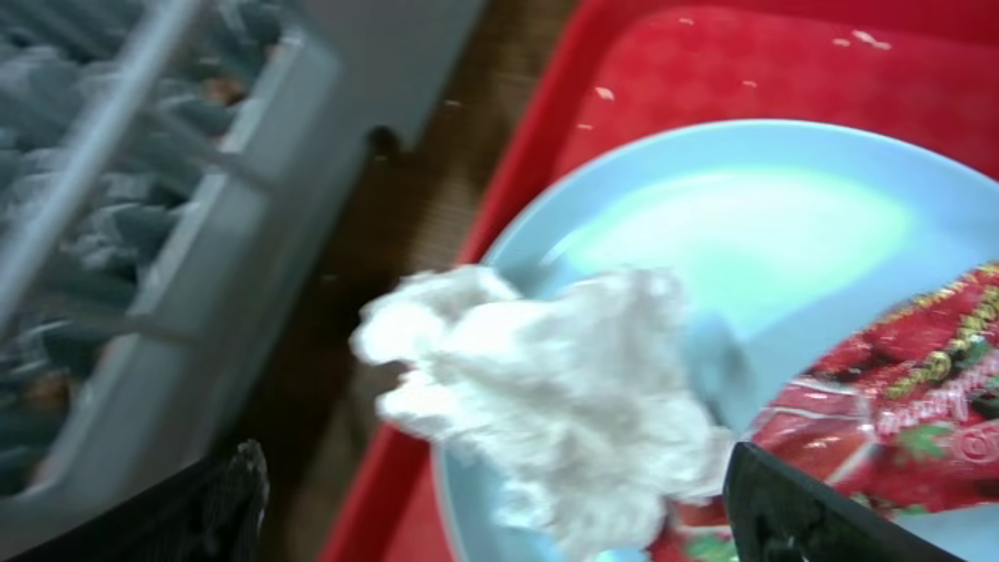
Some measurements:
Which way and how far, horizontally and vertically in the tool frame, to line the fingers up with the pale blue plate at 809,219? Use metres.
right by 0.101 metres; up by 0.021 metres

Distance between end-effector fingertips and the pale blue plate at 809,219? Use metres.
0.133 metres

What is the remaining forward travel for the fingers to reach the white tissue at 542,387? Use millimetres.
30 millimetres

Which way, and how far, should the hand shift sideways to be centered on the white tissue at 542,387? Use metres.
right by 0.012 metres

